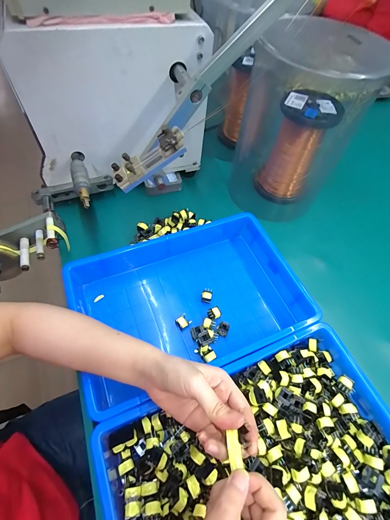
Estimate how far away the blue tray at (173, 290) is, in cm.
45.6
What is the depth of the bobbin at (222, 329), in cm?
44.1
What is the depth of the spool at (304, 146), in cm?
58.6
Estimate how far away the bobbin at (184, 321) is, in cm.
44.2
